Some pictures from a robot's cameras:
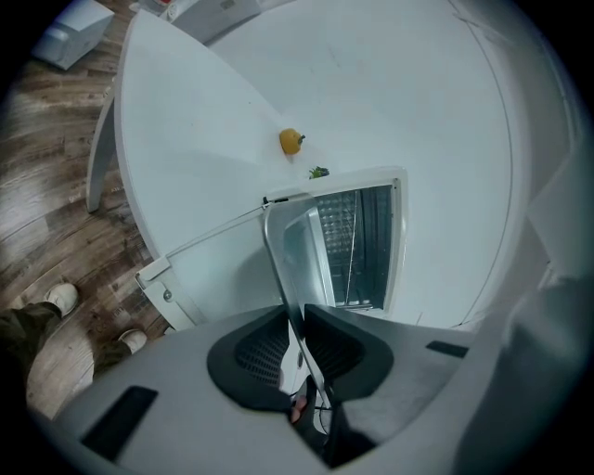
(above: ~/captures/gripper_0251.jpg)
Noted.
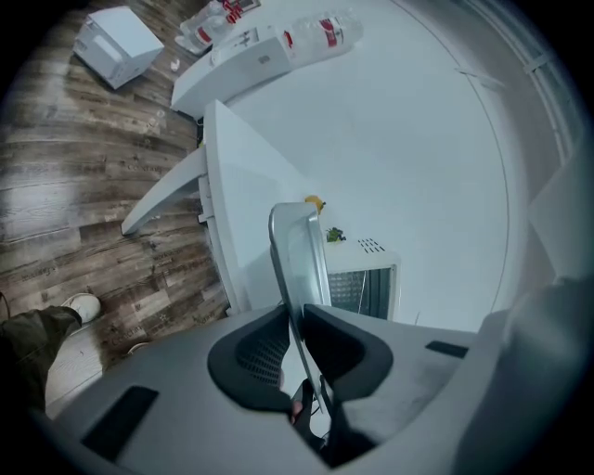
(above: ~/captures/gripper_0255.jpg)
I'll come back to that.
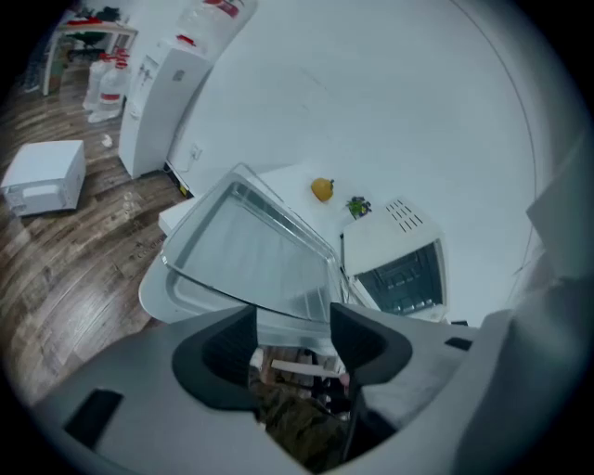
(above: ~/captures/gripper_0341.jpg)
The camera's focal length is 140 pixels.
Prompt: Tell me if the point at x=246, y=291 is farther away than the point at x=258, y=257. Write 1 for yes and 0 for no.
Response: 0

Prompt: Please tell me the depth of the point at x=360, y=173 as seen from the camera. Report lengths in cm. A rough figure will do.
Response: 54 cm

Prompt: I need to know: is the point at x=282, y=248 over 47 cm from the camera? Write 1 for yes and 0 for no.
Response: 0

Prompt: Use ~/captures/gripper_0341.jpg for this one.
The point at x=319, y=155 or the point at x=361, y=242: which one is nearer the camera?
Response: the point at x=361, y=242

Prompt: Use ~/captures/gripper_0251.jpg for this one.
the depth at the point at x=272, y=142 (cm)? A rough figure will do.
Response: 38 cm

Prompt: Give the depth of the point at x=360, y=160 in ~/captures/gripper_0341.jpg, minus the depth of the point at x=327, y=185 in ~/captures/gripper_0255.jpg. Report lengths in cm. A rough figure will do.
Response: -15 cm

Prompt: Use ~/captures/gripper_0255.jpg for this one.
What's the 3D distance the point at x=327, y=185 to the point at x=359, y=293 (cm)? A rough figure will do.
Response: 53 cm

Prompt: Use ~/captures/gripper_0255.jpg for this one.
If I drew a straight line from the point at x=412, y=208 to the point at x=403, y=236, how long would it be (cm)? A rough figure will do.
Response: 15 cm

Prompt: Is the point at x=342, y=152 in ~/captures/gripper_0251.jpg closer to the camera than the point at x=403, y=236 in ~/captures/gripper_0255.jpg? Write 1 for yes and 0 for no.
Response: 1

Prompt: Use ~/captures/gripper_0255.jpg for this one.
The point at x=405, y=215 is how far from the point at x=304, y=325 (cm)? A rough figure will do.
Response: 75 cm

